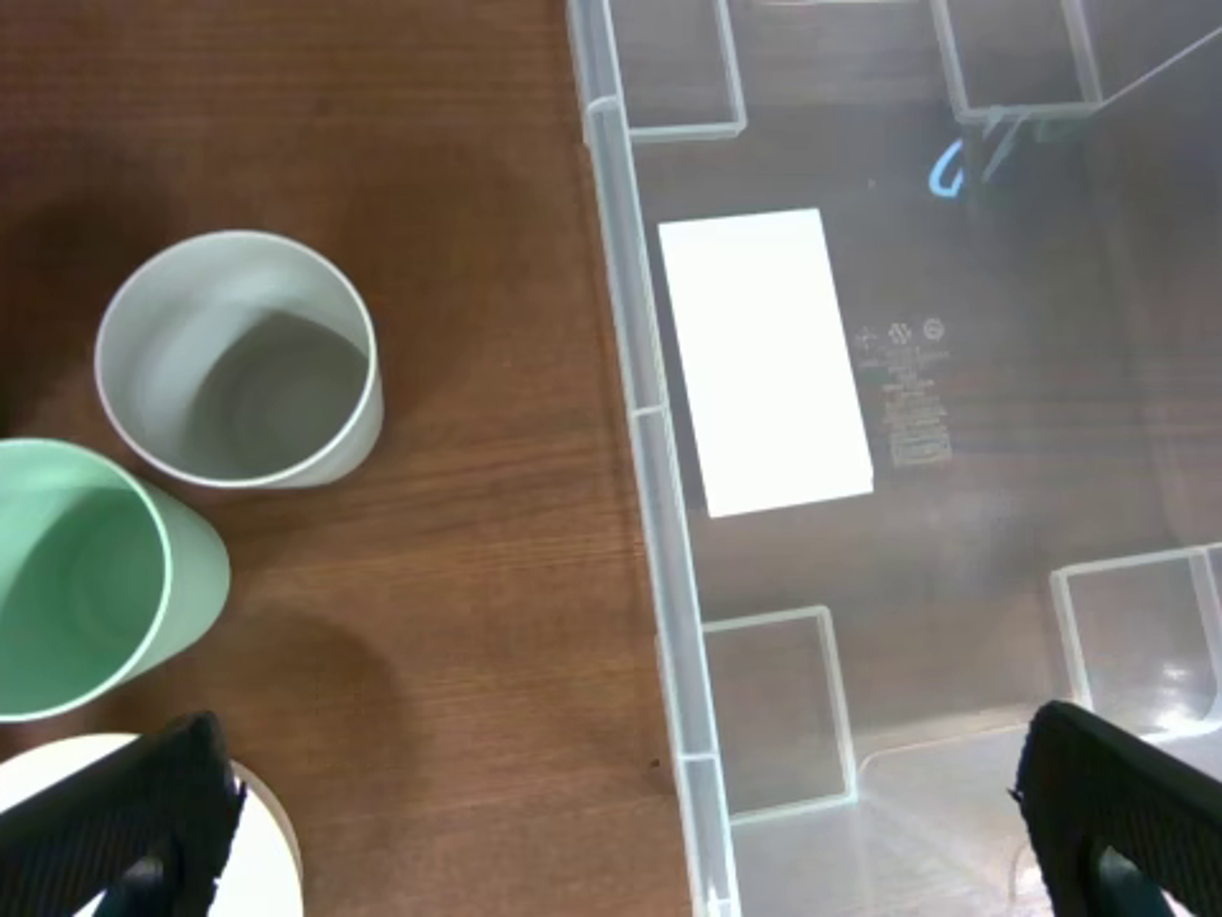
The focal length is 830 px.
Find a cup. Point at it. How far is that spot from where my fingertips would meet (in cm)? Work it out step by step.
Where the fingertips would meet: at (627, 754), depth ~ 9.5 cm
Cup: at (235, 340), depth ~ 29.7 cm
Forward = object depth - fingertip depth = 29.7 - 9.5 = 20.2 cm
Right of the fingertips ~ -14.4 cm
Down from the fingertips ~ -7.8 cm
Distance = sqrt(forward**2 + right**2 + down**2) = sqrt(20.2**2 + (-14.4)**2 + (-7.8)**2) = 26.0 cm
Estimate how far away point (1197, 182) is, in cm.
36.3
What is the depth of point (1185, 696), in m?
0.351
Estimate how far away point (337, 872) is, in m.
0.299
